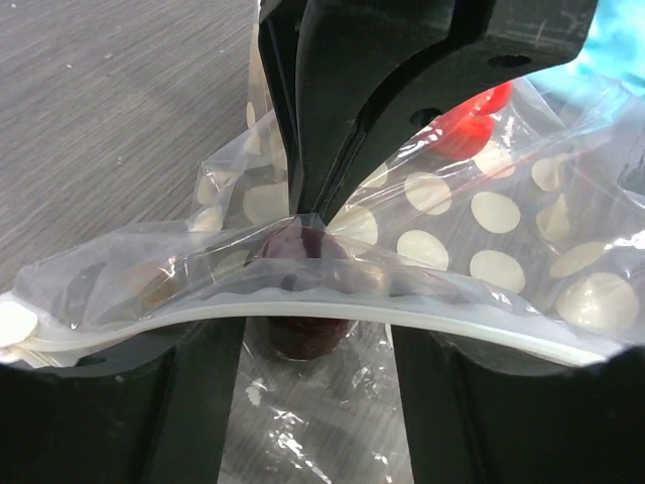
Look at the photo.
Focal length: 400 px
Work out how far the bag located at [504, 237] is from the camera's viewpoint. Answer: Depth: 232 millimetres.
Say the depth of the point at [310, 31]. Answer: The depth is 69 millimetres.
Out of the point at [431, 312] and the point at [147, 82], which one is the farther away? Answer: The point at [147, 82].
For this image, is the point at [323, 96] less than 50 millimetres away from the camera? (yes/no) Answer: No
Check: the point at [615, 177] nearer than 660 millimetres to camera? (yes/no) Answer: Yes
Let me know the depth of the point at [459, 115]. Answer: 230 millimetres.
